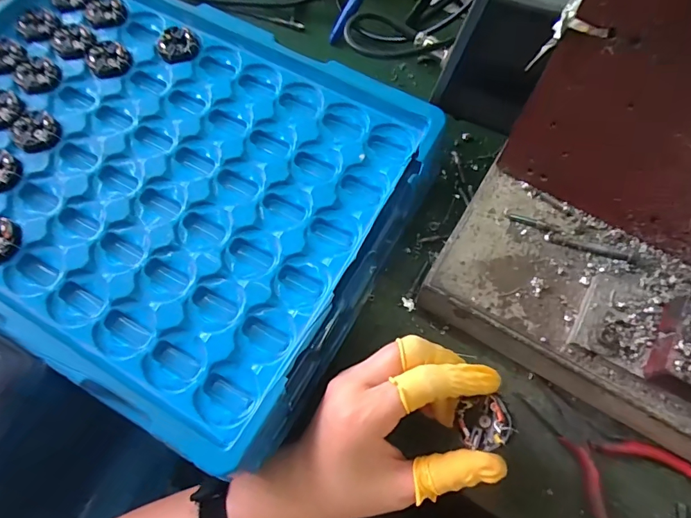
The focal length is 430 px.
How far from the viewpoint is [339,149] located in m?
0.317

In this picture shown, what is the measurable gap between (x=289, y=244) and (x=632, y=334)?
0.689 ft

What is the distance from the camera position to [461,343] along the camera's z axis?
0.307 meters

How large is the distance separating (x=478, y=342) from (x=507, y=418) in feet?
0.273

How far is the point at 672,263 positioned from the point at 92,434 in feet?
1.805

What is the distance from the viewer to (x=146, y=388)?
25.3 centimetres

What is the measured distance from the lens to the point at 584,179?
265mm

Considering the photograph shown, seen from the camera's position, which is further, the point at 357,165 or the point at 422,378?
the point at 357,165

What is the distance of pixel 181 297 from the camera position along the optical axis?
0.907 feet

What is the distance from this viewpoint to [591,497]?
0.853 feet

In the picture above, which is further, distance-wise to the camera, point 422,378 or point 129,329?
point 129,329

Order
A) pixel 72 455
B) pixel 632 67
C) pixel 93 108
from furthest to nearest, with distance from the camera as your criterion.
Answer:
1. pixel 72 455
2. pixel 93 108
3. pixel 632 67

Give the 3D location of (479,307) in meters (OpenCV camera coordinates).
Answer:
(0.081, 0.029, 0.262)

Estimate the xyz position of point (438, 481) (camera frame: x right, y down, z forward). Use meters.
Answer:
(0.048, 0.116, 0.224)

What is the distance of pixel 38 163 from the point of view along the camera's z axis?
0.315 metres

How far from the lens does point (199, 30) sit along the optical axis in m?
0.355

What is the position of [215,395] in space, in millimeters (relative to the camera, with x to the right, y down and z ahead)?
(-77, 81, 256)

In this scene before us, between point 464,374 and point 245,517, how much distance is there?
0.516ft

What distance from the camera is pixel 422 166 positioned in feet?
0.964

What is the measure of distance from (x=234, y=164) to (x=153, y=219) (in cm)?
6.9

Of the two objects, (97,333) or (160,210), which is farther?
(160,210)

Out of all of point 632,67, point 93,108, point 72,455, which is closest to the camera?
point 632,67

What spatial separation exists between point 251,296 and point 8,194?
201 mm
